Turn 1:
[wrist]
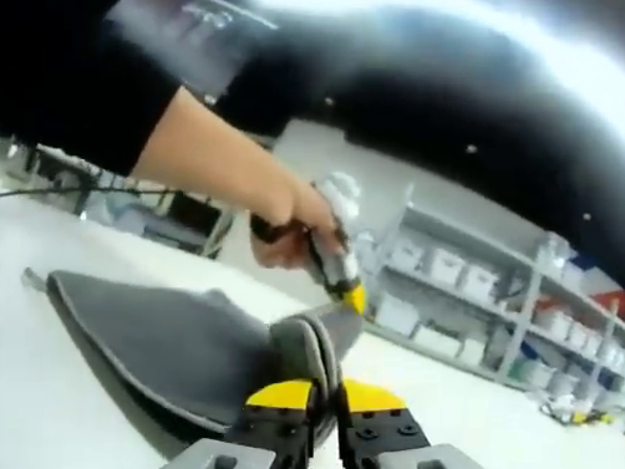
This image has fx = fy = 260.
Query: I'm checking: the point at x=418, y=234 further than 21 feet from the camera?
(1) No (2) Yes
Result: 1
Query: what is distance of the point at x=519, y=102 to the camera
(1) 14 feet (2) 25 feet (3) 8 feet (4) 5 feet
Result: 4
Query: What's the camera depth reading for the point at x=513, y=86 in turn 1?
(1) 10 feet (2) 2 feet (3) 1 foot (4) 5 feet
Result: 4
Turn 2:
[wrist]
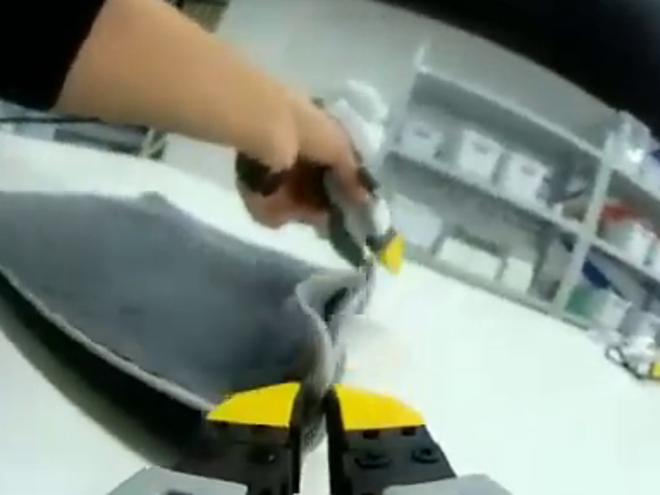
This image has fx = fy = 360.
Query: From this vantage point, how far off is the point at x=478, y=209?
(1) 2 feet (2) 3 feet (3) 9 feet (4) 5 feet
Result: 3
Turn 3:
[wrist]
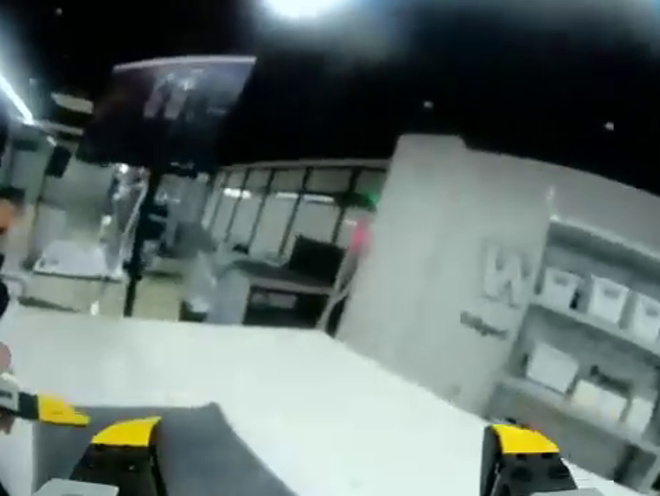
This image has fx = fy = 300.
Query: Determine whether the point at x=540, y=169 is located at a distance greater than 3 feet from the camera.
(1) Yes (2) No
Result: 1
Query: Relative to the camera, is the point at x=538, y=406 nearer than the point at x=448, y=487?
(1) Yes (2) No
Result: 2
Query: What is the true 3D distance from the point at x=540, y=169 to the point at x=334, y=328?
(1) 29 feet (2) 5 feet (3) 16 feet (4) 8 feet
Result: 4
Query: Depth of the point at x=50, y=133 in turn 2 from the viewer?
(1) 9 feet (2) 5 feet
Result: 2
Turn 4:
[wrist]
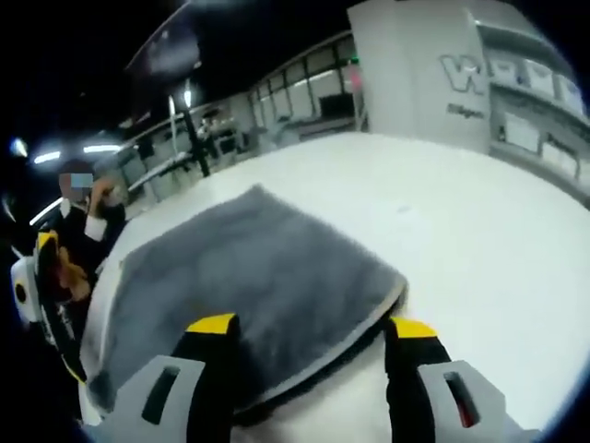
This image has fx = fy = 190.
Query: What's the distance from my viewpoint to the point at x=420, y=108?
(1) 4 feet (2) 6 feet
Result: 2
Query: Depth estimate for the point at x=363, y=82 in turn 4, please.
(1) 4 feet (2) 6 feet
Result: 2
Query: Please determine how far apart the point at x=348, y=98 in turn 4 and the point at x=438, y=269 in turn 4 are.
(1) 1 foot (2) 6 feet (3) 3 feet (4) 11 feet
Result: 4
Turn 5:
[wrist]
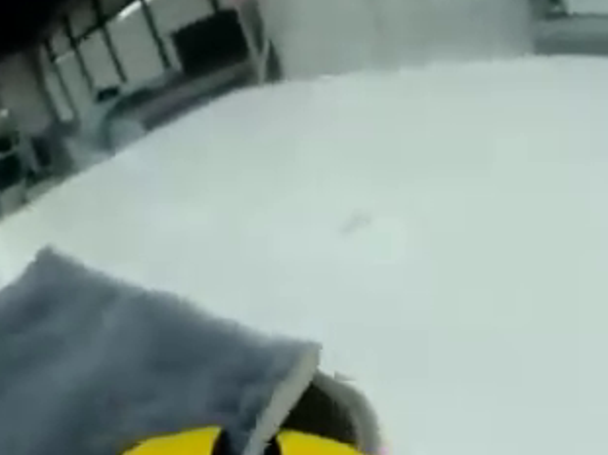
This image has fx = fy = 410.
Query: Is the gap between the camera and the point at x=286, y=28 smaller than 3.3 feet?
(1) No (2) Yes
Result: 1
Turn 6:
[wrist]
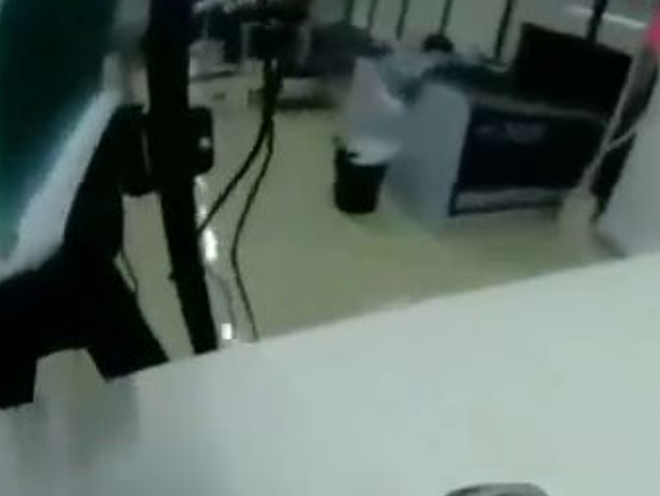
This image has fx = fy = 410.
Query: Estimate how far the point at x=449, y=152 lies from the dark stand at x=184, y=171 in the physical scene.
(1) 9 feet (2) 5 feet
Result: 2
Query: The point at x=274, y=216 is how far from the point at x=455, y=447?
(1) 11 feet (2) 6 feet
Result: 2
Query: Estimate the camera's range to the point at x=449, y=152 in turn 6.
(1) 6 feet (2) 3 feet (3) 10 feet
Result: 1
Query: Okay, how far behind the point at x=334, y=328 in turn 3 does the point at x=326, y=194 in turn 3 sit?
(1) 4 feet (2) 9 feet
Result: 1
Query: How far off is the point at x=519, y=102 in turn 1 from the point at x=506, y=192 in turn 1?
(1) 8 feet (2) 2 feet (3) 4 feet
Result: 3
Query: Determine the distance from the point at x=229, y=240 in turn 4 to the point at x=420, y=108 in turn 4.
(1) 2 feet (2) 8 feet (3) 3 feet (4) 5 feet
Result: 2
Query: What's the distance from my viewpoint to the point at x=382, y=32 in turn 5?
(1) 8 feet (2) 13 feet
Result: 1
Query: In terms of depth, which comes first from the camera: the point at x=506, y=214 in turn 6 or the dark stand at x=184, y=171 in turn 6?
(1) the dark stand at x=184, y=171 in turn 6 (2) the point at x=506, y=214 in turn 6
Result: 1
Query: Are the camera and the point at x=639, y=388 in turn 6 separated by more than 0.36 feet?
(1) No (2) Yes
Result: 2
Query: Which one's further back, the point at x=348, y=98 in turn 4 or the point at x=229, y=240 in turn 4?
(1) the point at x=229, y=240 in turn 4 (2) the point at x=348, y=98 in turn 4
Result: 2
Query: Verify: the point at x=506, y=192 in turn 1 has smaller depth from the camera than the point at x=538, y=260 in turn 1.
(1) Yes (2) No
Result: 2
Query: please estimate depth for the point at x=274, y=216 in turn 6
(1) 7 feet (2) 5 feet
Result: 1
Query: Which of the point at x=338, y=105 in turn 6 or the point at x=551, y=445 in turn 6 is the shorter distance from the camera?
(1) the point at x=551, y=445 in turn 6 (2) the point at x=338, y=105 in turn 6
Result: 1
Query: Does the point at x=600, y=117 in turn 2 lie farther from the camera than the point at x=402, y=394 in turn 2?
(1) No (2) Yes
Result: 2
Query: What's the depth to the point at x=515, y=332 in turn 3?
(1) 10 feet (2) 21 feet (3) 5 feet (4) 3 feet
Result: 3
